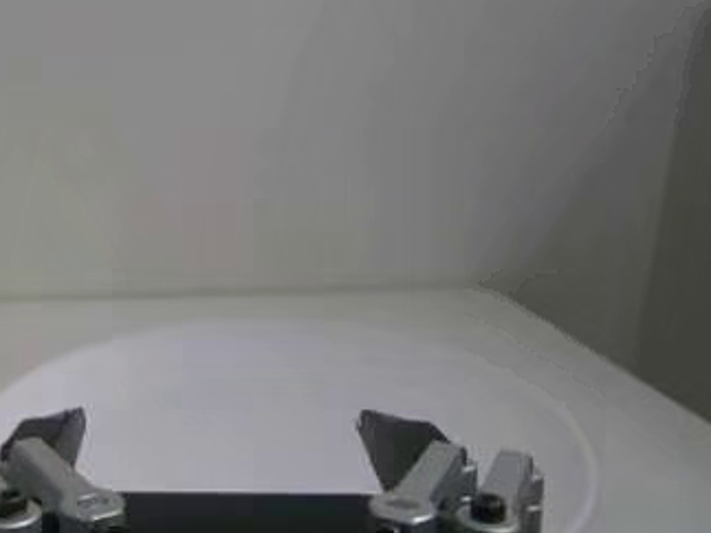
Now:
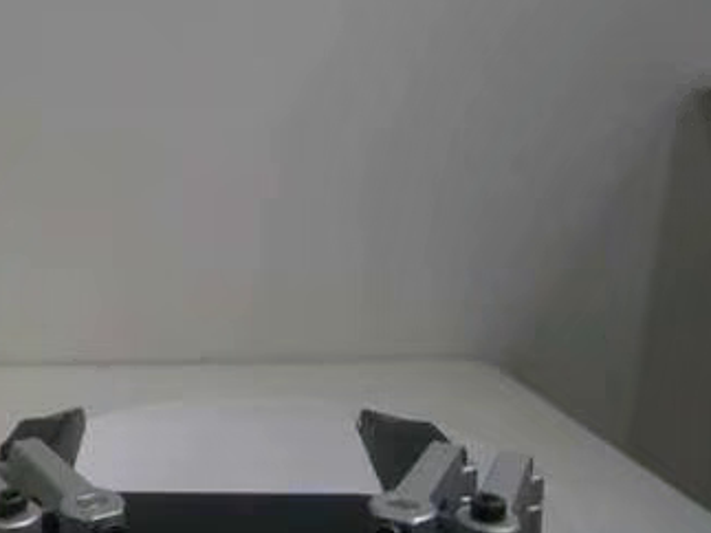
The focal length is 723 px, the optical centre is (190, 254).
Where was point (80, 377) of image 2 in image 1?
[82, 311]
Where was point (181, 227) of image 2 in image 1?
[185, 160]
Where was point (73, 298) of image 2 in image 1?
[79, 233]
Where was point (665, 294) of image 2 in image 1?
[676, 218]
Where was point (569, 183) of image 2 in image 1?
[579, 107]
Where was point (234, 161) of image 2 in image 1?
[237, 91]
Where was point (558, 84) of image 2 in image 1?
[569, 4]
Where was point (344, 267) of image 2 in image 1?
[350, 197]
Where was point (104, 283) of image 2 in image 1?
[109, 217]
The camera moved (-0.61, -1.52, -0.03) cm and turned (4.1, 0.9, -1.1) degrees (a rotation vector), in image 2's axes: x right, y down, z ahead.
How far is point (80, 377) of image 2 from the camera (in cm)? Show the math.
Same point in image 1: (82, 311)
Lens distortion: small
Corrected for the turn = (82, 311) rotated by (-4.1, -0.9, 1.1) degrees = (68, 361)
Parallax in y = 361 - 377 = -16 px
Pixels from centre = 361 - 254 = 107 px
Depth = (focal length * move down - pixels from centre * move ahead) / parallax = (723 * (-1.52) - 107 * (-0.03)) / (-16) = (-1098.96 - (-3.21)) / (-16) = -1095.75 / (-16) = 68.5 cm
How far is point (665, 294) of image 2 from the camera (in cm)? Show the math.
Same point in image 1: (676, 218)
Lens distortion: small
Corrected for the turn = (676, 218) rotated by (-4.1, -0.9, 1.1) degrees = (660, 279)
Parallax in y = 279 - 294 = -15 px
Pixels from centre = 279 - 254 = 25 px
Depth = (focal length * move down - pixels from centre * move ahead) / parallax = (723 * (-1.52) - 25 * (-0.03)) / (-15) = (-1098.96 - (-0.75)) / (-15) = -1098.21 / (-15) = 73.2 cm
